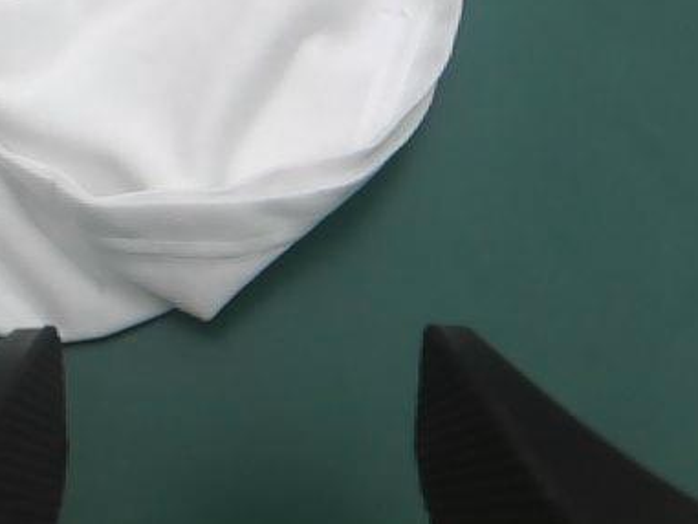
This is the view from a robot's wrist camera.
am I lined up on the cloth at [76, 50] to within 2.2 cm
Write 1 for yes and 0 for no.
0
